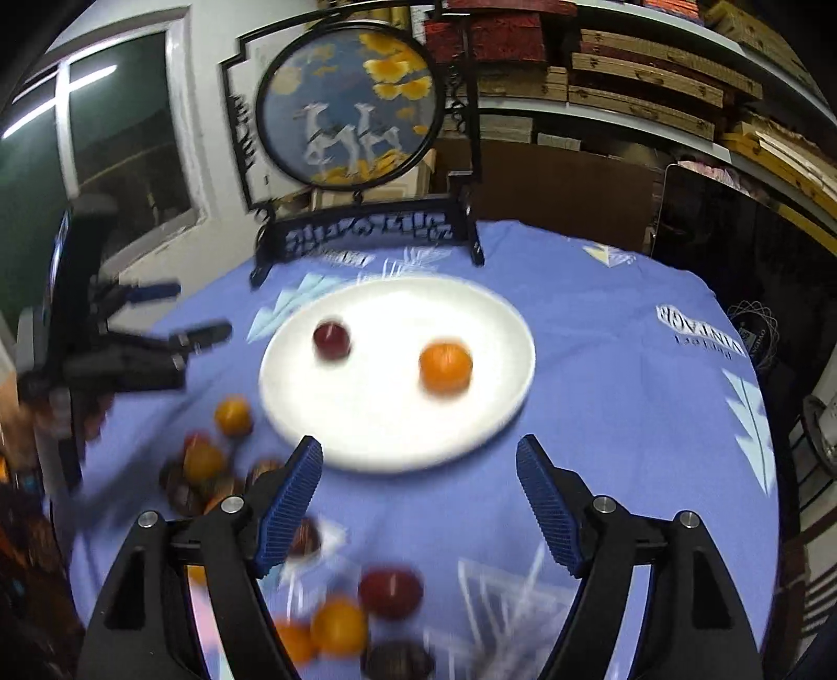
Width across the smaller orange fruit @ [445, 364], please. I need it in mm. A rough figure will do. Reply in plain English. Best guess: 43 mm.
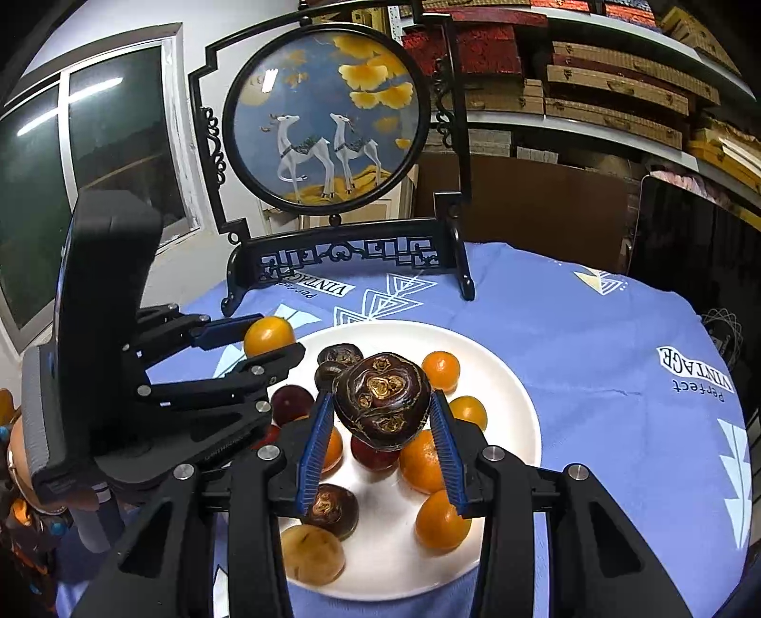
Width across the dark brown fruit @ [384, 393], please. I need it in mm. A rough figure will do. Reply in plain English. Best guess: 38 mm.
